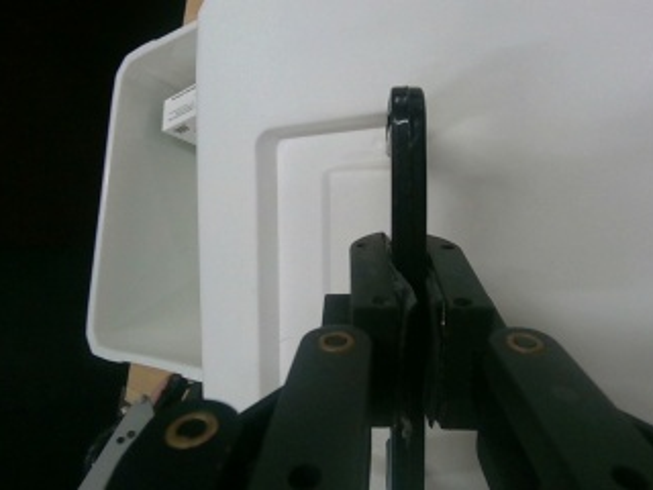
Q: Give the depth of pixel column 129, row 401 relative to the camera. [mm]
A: 535 millimeters
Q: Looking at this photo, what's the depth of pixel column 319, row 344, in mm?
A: 71 millimeters
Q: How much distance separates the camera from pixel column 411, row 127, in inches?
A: 3.4 inches
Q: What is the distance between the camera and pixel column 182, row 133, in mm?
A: 381 millimeters
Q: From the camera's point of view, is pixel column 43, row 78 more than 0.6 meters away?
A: yes
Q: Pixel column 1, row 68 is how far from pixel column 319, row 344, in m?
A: 1.141 meters
